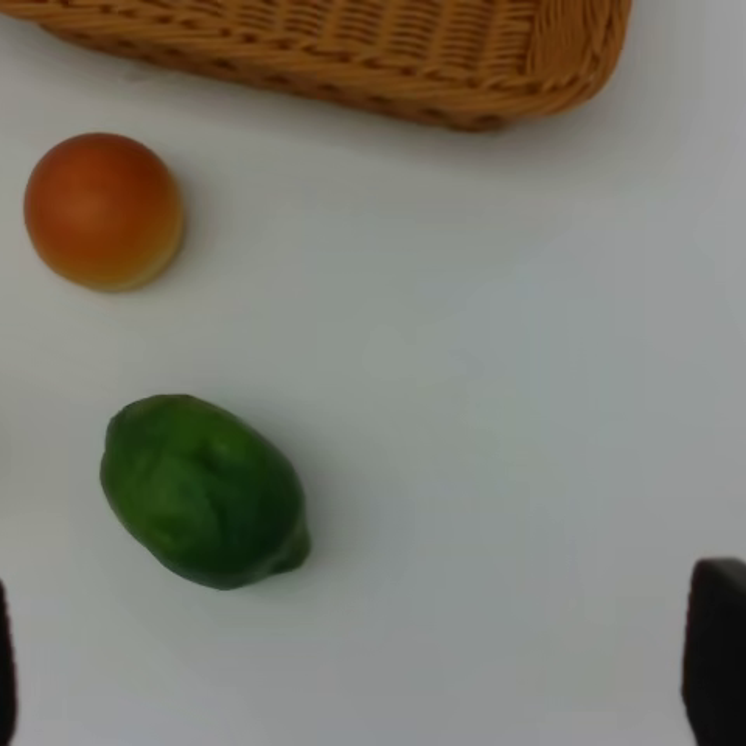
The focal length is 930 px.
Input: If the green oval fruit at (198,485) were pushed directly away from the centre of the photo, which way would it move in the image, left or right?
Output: left
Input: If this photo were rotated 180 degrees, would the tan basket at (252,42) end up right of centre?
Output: yes
